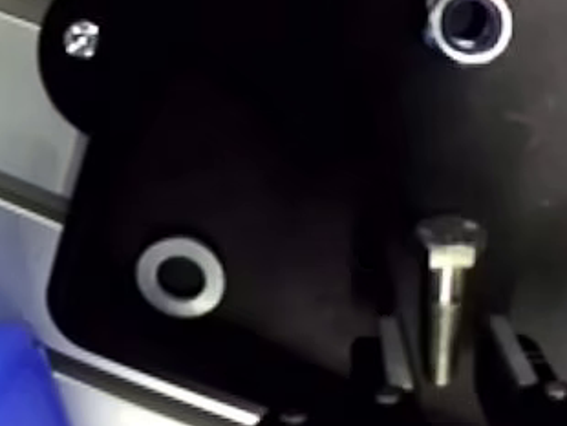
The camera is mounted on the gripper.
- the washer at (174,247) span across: 2.4 cm
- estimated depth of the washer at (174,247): 17.6 cm
